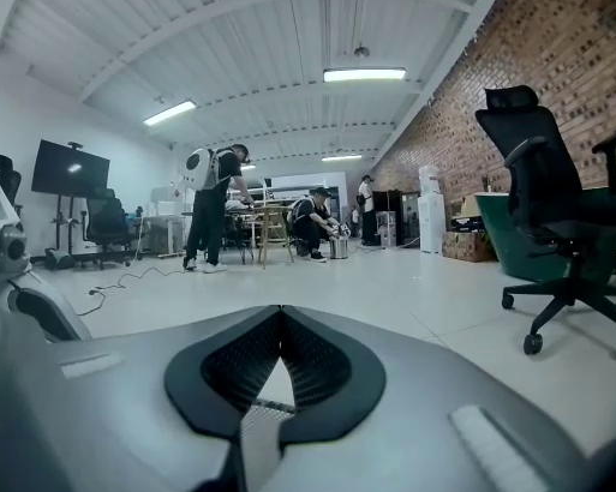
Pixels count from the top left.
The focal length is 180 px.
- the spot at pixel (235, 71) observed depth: 72.9 in
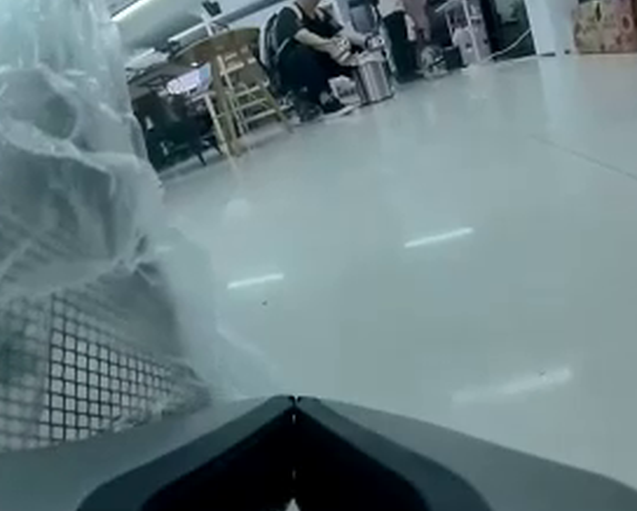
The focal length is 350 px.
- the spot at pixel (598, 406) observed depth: 6.3 in
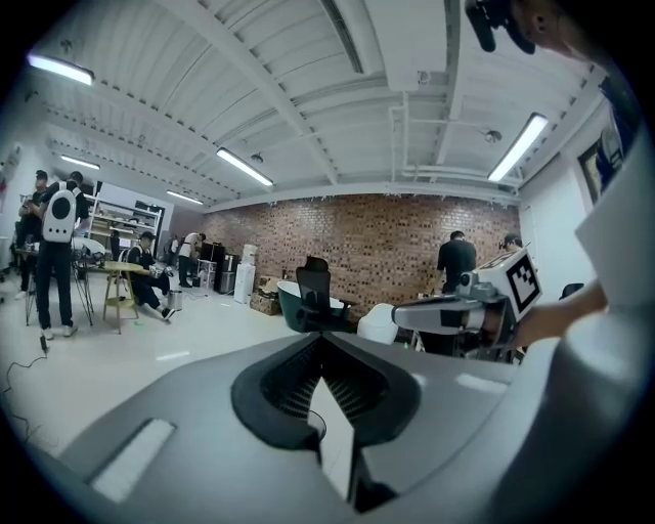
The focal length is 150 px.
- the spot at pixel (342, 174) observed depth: 110.5 in
